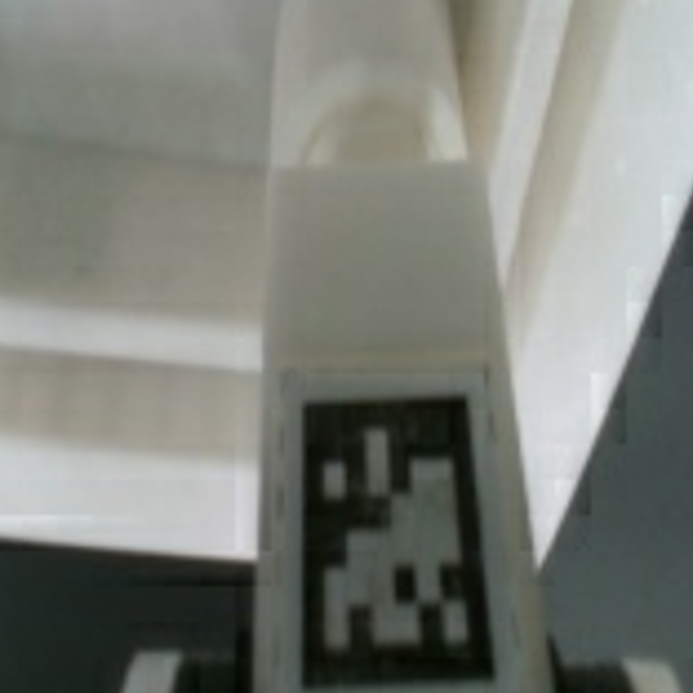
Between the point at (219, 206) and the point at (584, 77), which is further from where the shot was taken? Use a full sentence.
Of the point at (584, 77) and the point at (219, 206), the camera is farther from the point at (219, 206).

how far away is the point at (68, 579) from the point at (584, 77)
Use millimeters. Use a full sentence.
The 3D distance between the point at (584, 77) and the point at (68, 579) comes to 174 millimeters.

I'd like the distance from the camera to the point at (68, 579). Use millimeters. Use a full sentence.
By my estimate, the point at (68, 579) is 216 millimeters from the camera.

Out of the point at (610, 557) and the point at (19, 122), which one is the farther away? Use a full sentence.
Between the point at (610, 557) and the point at (19, 122), the object deeper in the scene is the point at (610, 557).

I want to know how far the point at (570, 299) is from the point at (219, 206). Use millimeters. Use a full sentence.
The direct distance between the point at (570, 299) and the point at (219, 206) works out to 70 millimeters.

